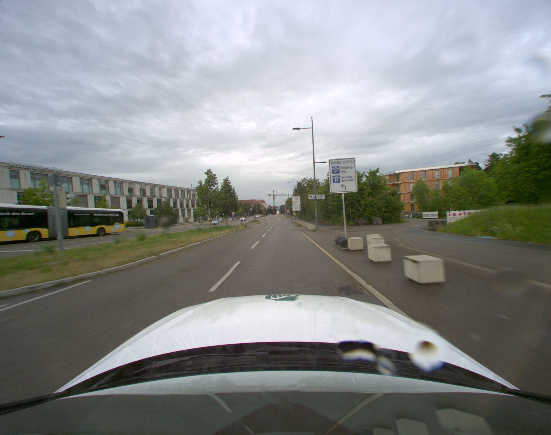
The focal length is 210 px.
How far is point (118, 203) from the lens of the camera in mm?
58249

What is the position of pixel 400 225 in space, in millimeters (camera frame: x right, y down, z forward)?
(10882, 838, 18494)

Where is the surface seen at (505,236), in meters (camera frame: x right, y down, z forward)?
(10.15, 0.88, 9.24)

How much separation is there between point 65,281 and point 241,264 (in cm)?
437

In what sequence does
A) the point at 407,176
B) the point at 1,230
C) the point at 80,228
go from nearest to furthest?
the point at 1,230
the point at 80,228
the point at 407,176

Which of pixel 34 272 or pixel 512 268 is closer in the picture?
pixel 512 268

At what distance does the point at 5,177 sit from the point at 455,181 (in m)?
77.2

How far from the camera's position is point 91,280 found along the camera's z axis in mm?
5359

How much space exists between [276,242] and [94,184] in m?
61.8

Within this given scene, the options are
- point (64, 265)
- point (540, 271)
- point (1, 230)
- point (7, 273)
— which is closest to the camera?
point (540, 271)

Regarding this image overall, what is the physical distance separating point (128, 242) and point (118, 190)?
59.1 m

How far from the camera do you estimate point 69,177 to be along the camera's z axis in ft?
153

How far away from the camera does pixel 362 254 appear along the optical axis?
7.56 metres

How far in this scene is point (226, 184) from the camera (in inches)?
1150

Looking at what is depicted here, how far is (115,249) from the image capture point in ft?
31.5

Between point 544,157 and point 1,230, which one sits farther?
point 1,230

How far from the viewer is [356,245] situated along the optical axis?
8461 millimetres

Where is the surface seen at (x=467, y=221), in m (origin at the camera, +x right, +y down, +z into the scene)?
(11.28, 0.29, 12.39)

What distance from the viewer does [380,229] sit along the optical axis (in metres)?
16.4

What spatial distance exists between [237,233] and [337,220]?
12.8 meters

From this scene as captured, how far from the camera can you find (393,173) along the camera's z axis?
6638 cm

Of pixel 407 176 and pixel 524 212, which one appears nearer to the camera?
pixel 524 212

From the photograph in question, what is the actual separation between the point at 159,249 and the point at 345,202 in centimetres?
1991
